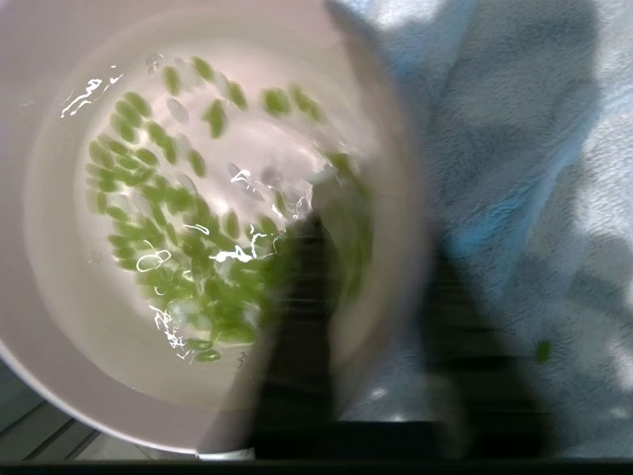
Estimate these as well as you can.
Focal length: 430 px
Camera distance of the bowl at (178, 225)? Tell me briefly. 14.0 cm or so.
If I'm looking through this camera, how far away is the spot at (521, 109)? Tell me briefly. Close to 11.7 cm.
What distance separates the spot at (547, 152) from the camera? Tell me briefly. 11.8 cm from the camera.
